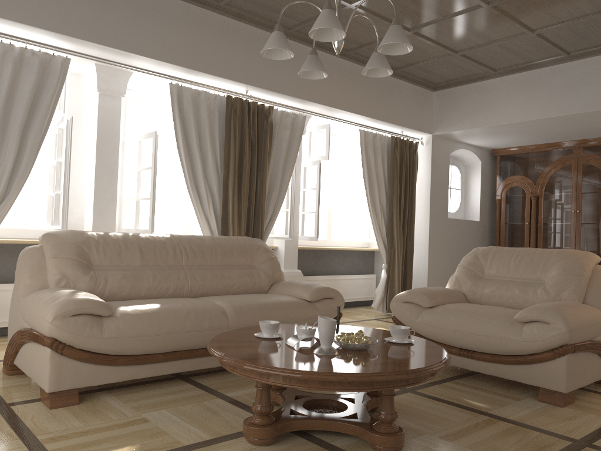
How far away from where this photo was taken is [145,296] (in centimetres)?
346

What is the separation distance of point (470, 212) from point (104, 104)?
5276 mm

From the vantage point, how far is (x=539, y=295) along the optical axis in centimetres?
357

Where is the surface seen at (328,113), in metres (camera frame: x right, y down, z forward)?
(0.32, -1.25, 5.80)

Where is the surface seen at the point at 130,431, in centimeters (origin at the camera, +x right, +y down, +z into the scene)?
(-77, 93, 236)

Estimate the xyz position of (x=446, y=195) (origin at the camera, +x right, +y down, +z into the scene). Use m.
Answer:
(1.94, -0.39, 6.93)

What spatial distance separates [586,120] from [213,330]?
186 inches

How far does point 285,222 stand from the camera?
5.81m

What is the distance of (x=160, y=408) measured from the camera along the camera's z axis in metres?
2.68

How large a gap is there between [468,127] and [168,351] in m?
4.74

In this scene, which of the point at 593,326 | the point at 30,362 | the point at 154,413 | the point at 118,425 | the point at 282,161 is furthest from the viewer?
the point at 282,161

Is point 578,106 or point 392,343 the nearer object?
point 392,343

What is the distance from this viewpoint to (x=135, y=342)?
285 cm

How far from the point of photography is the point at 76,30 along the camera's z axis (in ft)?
12.5

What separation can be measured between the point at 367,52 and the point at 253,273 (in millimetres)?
2869

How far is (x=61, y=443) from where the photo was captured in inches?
86.6

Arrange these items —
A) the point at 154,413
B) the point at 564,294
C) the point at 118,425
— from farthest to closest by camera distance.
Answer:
the point at 564,294 → the point at 154,413 → the point at 118,425

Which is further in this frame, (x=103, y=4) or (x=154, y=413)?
(x=103, y=4)

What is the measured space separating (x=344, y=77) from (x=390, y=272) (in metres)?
2.36

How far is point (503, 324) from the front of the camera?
324cm

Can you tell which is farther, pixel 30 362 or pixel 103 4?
pixel 103 4

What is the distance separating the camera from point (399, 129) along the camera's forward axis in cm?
647

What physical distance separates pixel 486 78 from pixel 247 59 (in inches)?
117
